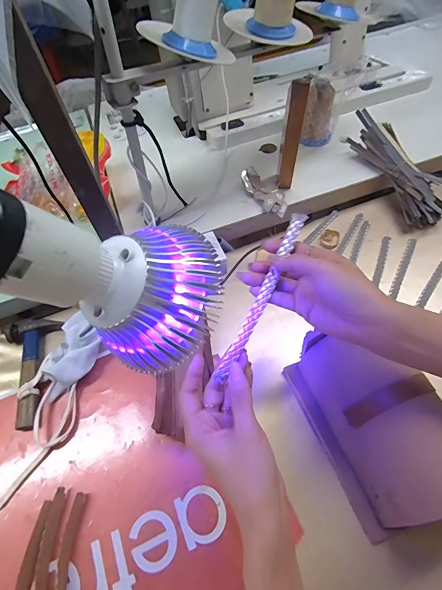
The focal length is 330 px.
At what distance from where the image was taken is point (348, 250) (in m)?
0.567

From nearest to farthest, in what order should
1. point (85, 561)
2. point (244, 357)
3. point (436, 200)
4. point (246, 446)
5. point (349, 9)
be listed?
1. point (246, 446)
2. point (244, 357)
3. point (85, 561)
4. point (349, 9)
5. point (436, 200)

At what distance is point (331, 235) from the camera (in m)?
0.578

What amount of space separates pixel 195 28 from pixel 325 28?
25.7 centimetres

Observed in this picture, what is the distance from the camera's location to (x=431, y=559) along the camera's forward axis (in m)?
0.339

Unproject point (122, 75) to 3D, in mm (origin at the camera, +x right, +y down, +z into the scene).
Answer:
(-121, -268, 398)

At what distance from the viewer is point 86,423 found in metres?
0.440

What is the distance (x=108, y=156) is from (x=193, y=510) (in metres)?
0.603

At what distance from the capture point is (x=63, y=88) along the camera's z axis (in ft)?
3.331

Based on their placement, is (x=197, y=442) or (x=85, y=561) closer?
(x=197, y=442)

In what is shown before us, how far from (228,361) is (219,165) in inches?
18.71

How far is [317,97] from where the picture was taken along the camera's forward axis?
1.907ft

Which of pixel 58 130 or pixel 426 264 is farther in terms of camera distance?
pixel 426 264

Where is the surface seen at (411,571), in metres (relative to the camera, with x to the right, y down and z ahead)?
(0.197, 0.287, 0.338)

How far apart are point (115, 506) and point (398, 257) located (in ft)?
1.807

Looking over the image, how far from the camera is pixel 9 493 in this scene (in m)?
0.399

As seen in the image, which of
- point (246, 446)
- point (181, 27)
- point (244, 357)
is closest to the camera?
point (246, 446)

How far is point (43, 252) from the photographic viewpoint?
0.121 metres

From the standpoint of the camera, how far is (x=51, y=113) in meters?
0.317

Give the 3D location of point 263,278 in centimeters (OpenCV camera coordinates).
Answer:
(4.4, -1.7, 33.1)

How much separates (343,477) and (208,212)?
0.450 m

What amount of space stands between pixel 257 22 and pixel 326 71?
43.5 centimetres

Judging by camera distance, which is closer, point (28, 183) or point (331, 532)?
point (331, 532)
